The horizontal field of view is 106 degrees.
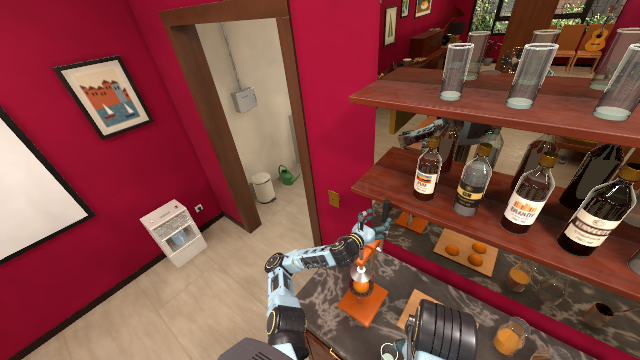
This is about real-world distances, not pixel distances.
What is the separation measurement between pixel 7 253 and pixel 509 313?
3.249 meters

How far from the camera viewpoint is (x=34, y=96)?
1.683 m

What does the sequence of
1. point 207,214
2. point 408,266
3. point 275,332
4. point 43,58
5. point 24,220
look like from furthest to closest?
point 207,214 → point 24,220 → point 43,58 → point 408,266 → point 275,332

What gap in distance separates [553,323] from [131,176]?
3.088 metres

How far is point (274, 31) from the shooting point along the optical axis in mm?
3005

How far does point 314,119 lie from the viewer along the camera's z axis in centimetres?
131.2

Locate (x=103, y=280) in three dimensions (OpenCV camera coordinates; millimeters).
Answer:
(-2086, 968, 2363)

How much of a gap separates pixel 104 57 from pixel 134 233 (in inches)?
62.78

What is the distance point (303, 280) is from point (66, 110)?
235.0 cm

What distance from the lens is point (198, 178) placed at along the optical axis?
9.221ft

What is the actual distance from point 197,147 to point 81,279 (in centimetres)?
156.0

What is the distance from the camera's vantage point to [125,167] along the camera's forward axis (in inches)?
87.51

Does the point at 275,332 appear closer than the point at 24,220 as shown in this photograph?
Yes

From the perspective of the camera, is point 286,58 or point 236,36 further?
point 236,36

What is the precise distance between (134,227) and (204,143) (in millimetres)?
1089

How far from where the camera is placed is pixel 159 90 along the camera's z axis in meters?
2.248

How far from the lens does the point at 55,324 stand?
7.119 ft

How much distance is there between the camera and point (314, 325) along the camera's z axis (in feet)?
3.933

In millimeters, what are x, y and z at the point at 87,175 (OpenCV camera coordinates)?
(-1926, -37, 2031)

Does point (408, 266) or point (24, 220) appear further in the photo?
point (24, 220)

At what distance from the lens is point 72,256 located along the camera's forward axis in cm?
211.7

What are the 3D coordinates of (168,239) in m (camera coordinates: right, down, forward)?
(-1.632, 0.641, 2.641)

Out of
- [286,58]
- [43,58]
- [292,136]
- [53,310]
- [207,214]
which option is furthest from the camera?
[292,136]
